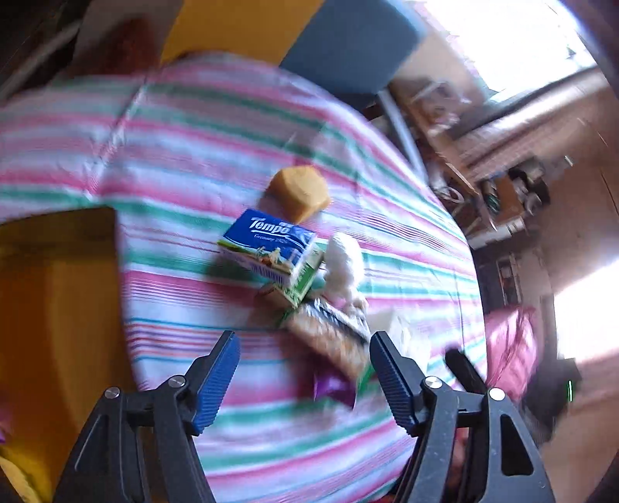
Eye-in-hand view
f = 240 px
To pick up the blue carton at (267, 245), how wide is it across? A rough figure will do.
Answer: About 51 mm.
